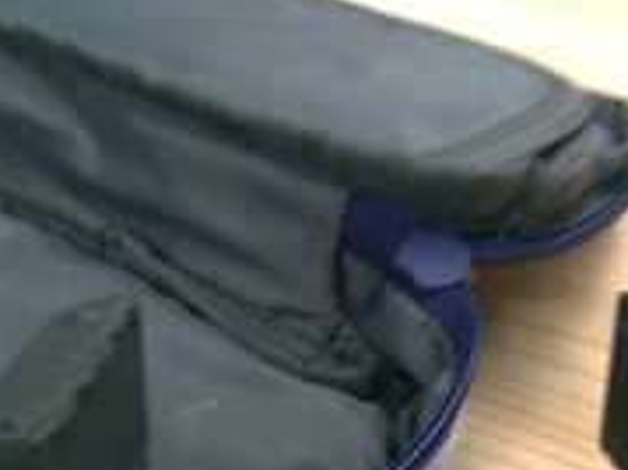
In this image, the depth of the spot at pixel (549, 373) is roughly 6 inches.
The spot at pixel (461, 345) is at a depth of 5 inches.
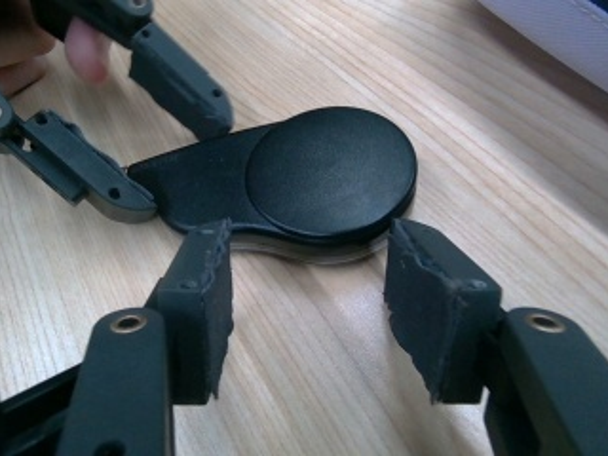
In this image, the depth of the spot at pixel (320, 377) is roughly 4 inches.
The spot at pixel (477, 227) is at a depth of 5 inches.
